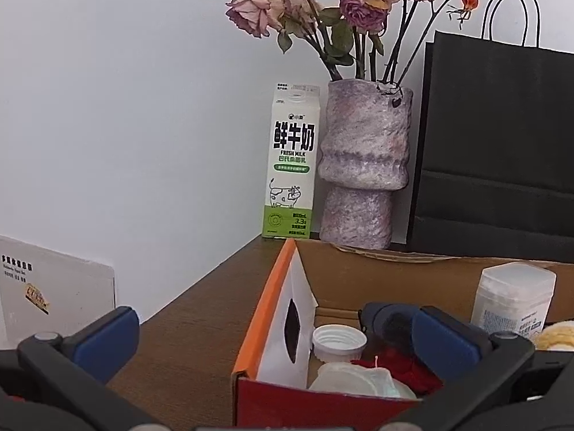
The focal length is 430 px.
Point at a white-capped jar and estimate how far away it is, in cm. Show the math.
Position in the image: (339, 342)
Edge pixels: (312, 344), (366, 344)
Span in pixels = 366 - 312 = 54 px
True span ≈ 4.0 cm
Depth = focal length × true span / span in pixels = 430 × 4.0 / 54 = 31.9 cm
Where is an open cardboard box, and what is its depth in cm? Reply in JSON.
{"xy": [267, 297], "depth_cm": 24.8}
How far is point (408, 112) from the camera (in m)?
0.587
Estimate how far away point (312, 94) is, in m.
0.640
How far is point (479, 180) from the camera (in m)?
0.553
